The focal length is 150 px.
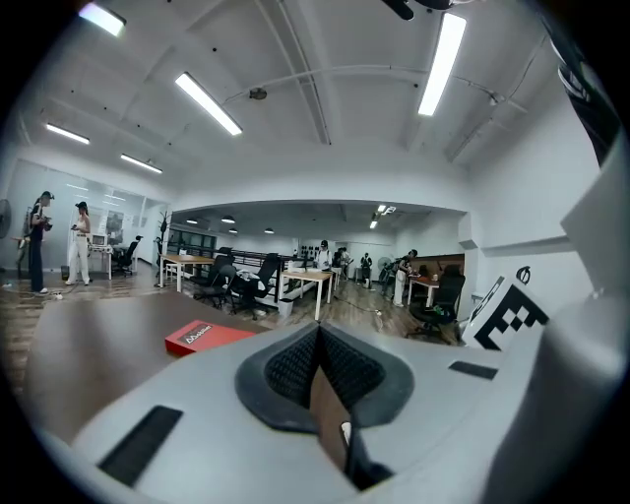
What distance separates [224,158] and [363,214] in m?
4.761

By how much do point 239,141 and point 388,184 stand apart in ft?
10.638

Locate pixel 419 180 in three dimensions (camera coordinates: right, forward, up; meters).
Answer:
(1.852, 2.159, 1.251)

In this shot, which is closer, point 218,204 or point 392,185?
point 392,185

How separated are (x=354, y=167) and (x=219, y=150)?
10.762ft

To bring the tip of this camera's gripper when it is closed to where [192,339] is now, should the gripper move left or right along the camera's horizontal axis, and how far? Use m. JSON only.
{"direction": "left", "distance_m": 0.372}

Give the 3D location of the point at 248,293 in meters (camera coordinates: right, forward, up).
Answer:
(-1.031, 2.141, -0.664)

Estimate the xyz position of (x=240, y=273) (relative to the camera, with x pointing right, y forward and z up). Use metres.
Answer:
(-1.213, 2.259, -0.360)

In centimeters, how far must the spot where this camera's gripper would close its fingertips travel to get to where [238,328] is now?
58.3

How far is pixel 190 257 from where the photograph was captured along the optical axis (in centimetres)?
271.6

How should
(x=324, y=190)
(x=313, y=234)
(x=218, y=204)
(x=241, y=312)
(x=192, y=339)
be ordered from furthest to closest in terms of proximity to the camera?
(x=313, y=234) → (x=218, y=204) → (x=324, y=190) → (x=241, y=312) → (x=192, y=339)

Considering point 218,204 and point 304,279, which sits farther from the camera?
point 218,204

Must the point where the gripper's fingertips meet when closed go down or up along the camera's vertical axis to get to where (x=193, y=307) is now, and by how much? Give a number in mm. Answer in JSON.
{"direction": "down", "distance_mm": 232}

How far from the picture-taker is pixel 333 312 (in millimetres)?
2690

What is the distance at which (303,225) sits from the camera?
504.4 centimetres

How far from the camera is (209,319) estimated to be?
0.534 meters

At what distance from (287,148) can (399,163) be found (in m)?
2.207

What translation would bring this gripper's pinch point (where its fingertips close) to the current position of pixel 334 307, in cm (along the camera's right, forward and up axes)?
(39.3, 287.1, -113.4)

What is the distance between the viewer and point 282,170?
2731 mm

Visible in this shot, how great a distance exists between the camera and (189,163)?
3.234 meters

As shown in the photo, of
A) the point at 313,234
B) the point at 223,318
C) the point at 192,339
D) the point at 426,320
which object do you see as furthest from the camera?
the point at 313,234

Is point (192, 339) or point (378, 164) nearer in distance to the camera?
point (192, 339)

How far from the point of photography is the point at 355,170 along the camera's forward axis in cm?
240.1

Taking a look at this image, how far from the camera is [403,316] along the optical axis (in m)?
2.587

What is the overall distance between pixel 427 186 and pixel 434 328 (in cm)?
239.4

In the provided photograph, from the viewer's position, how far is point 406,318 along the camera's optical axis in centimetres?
247.7

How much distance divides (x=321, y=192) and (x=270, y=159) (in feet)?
4.677
